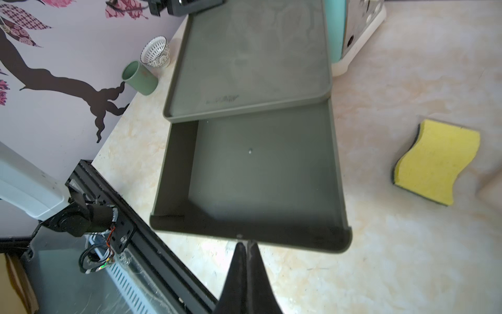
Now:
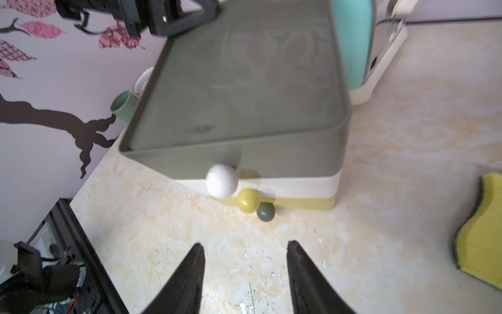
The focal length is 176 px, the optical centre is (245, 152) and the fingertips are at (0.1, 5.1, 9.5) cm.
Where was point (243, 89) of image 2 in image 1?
[251, 62]
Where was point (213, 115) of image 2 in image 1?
[229, 85]
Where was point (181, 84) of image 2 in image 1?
[203, 60]
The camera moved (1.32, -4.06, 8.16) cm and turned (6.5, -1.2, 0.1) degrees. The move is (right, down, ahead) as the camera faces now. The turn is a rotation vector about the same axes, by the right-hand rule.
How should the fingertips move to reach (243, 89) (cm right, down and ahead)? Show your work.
Match in image 1: (251, 62)
Lens distortion: small, but non-square pixels can throw off triangulation
Estimated depth ≈ 14.8 cm
Right of the camera ≈ -0.2 cm
Down from the camera ≈ -5.0 cm
From the fingertips = (right, down, depth) - fingertips = (-0.2, -5.0, 14.8) - (0.1, 5.1, 9.5) = (-0.3, -10.1, 5.3) cm
Between the fingers? no
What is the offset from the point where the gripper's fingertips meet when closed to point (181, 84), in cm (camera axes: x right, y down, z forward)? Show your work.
Match in image 1: (203, 60)
Lens distortion: small
Corrected for the turn = (203, 60) rotated by (-6.5, 1.2, -0.1) degrees = (209, 85)
Parallax in x = 209 - 181 = 28 px
Pixels from centre = 209 - 245 = -36 px
Depth = (focal length · move right - pixels from centre · move ahead) / parallax = (176 · 1.32 - (-36) · 8.16) / 28 = (232.32 - (-293.76)) / 28 = 526.08 / 28 = 18.8 cm
Right of the camera ≈ -6.9 cm
Down from the camera ≈ -6.8 cm
From the fingertips = (right, down, depth) - fingertips = (-6.9, -6.8, 18.8) - (0.1, 5.1, 9.5) = (-7.0, -11.9, 9.3) cm
Between the fingers? no
